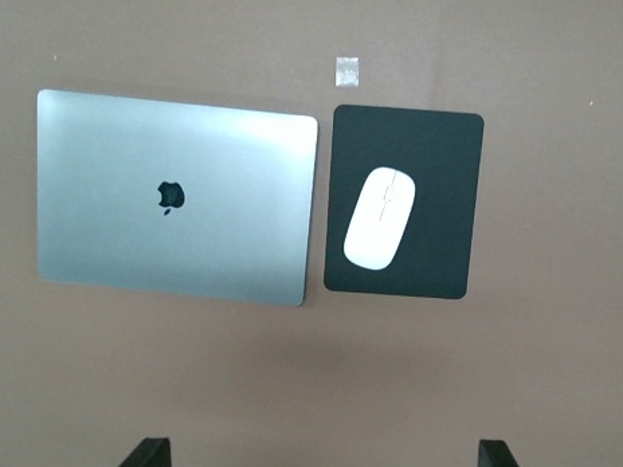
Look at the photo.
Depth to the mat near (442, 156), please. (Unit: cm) Looks like 56.0 cm.
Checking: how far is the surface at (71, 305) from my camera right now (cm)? Roughly 62.6 cm from the viewpoint.
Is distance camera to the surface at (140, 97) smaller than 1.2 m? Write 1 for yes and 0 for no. 1
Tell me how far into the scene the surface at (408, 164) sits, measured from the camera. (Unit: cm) I'd say 56.5 cm.
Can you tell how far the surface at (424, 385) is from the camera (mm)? About 597 mm.
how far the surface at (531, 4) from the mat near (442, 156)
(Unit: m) Somewhere around 0.179 m.
